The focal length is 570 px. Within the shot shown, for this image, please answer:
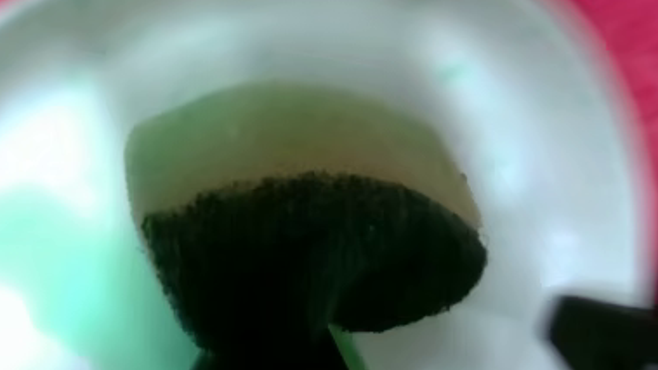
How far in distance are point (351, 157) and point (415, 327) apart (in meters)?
0.05

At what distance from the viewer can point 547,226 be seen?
0.508 ft

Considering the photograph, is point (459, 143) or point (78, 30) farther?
point (459, 143)

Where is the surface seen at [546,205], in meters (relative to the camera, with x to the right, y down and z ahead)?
(0.056, 0.005, 0.153)

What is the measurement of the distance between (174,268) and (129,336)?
0.69 inches

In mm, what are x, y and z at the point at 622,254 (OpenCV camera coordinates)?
(85, 20, 174)

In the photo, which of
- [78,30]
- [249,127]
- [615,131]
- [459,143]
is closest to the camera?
[78,30]

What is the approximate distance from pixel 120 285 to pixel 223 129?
3.5 centimetres

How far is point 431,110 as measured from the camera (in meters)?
0.13

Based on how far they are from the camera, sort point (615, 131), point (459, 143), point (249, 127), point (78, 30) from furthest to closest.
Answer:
point (615, 131)
point (459, 143)
point (249, 127)
point (78, 30)

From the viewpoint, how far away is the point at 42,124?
3.57 inches

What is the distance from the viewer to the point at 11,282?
0.10 m

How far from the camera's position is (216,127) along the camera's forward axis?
0.355 feet

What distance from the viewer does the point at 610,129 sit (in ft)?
0.53

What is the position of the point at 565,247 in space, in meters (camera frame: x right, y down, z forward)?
(0.063, 0.016, 0.159)

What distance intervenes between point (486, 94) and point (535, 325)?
68 mm

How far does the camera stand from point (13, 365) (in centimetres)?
9.9

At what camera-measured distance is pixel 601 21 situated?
0.15 meters

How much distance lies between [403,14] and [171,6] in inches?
1.91

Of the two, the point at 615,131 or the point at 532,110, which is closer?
the point at 532,110

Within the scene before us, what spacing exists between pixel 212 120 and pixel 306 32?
0.03m

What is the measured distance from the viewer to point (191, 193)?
4.18 inches

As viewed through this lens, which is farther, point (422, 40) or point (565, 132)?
point (565, 132)
